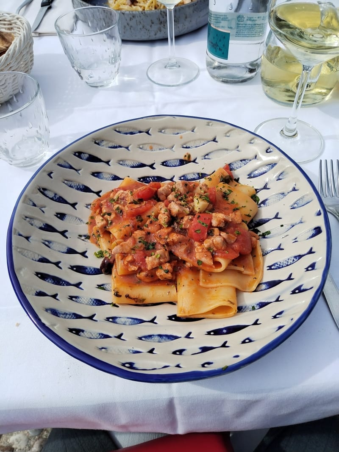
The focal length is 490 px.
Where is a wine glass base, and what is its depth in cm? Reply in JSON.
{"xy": [295, 143], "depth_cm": 51.9}
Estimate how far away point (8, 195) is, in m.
0.49
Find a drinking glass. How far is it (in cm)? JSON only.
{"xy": [92, 43], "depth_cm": 60.6}
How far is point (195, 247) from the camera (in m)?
0.41
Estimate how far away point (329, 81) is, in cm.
53.8
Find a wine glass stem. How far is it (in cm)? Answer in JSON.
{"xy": [297, 103], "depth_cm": 49.1}
